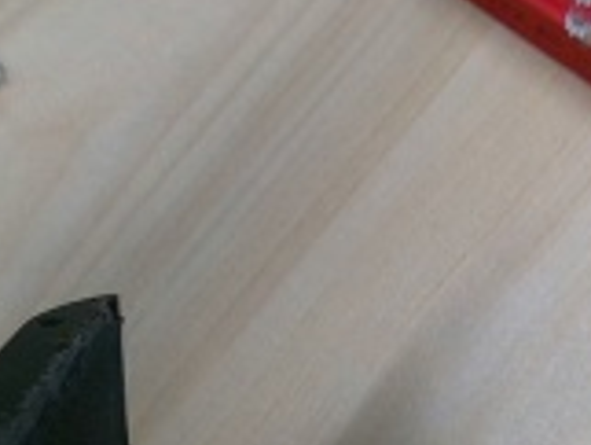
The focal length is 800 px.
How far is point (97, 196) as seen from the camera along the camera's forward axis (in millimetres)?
157

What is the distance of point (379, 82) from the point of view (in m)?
0.170

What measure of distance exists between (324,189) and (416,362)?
39 mm

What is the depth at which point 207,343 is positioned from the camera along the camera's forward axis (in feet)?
0.490

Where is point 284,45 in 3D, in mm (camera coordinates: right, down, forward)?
(-2, -36, 171)

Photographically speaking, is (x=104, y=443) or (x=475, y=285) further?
(x=475, y=285)

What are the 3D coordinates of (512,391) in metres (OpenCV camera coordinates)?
(0.042, 0.033, 0.151)

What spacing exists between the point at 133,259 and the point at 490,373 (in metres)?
0.072

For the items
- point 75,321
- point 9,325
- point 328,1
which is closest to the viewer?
point 75,321

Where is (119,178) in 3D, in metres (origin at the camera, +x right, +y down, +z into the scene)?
(-0.034, -0.008, 0.159)

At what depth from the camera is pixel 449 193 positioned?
16.3 cm

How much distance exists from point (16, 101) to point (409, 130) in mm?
79

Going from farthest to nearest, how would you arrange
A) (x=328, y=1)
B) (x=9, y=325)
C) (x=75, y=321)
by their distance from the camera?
(x=328, y=1), (x=9, y=325), (x=75, y=321)

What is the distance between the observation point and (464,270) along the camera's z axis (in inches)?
6.22

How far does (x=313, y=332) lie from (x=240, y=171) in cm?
3.6

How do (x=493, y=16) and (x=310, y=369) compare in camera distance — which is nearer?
(x=310, y=369)

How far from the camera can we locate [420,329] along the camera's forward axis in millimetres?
154

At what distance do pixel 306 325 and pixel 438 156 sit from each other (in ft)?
0.147

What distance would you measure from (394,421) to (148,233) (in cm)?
5.9

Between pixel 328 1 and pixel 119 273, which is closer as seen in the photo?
pixel 119 273

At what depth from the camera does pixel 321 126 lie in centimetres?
16.5

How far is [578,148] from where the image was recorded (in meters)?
0.168

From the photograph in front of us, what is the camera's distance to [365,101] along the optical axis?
168 mm
